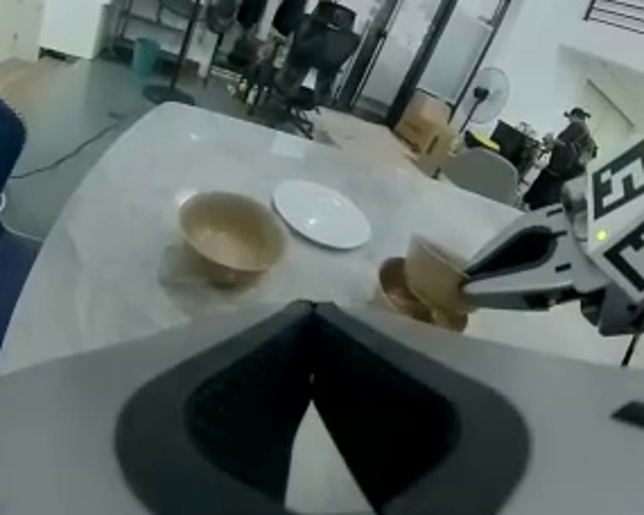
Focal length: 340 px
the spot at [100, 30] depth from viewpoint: 206 cm
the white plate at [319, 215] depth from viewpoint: 51 cm
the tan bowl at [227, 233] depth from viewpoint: 38 cm
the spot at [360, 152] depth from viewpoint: 314 cm
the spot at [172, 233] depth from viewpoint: 36 cm
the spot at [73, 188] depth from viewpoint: 125 cm
